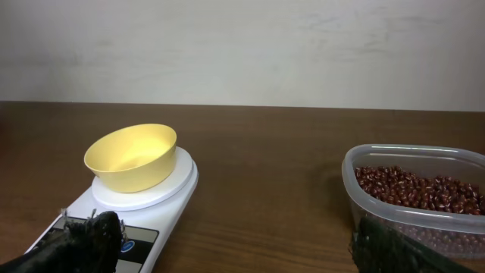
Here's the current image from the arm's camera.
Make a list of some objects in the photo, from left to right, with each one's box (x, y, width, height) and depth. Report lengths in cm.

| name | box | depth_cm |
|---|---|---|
| white kitchen scale | [27, 147, 172, 126] | 30.2 |
| yellow bowl | [84, 124, 93, 69] | 38.5 |
| clear plastic container | [342, 144, 143, 115] | 22.1 |

